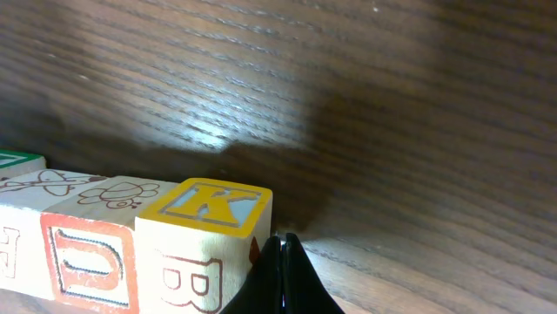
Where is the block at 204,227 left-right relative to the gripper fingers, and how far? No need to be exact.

Left: 2 cm

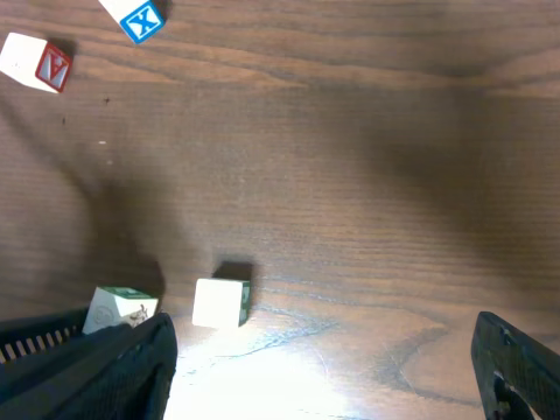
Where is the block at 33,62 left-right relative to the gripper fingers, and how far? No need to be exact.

Left: 21 cm

